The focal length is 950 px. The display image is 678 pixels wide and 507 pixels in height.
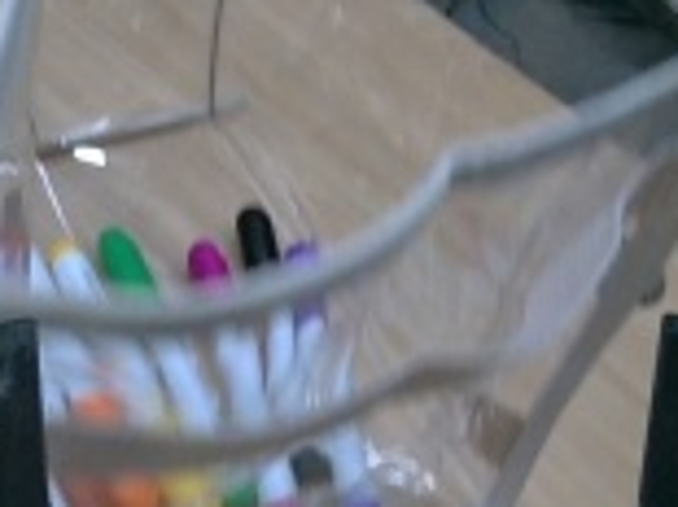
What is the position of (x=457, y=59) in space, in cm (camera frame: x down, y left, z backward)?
(-11.2, -6.7, -56.3)

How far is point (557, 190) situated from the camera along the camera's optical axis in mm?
193

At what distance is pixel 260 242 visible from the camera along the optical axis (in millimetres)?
407

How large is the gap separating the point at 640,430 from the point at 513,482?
0.309ft

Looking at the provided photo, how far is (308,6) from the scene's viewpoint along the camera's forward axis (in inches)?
22.09

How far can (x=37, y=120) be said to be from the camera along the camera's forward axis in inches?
17.46

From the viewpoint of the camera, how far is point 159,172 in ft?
1.447

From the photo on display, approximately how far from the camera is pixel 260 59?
517 mm

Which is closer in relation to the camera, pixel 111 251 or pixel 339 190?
pixel 111 251

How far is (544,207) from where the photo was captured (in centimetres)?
19.6

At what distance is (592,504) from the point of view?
1.248ft

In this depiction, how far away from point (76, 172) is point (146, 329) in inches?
12.18

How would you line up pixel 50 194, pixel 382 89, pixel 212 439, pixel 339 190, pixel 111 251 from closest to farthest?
pixel 212 439 < pixel 111 251 < pixel 50 194 < pixel 339 190 < pixel 382 89

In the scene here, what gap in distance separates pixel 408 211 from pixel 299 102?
353mm

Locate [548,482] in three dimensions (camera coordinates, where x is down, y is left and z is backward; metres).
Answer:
(0.092, -0.083, -0.382)

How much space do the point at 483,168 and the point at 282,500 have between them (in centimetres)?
20.9

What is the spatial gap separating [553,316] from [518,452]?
126 mm

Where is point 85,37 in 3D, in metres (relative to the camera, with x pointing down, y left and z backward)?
(-0.112, 0.132, -0.492)

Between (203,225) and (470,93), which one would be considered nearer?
(203,225)

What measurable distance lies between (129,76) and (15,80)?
1.041 ft

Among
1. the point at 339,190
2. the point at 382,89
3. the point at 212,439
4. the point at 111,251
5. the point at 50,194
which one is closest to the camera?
the point at 212,439

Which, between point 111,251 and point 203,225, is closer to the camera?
point 111,251

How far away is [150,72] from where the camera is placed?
486 millimetres
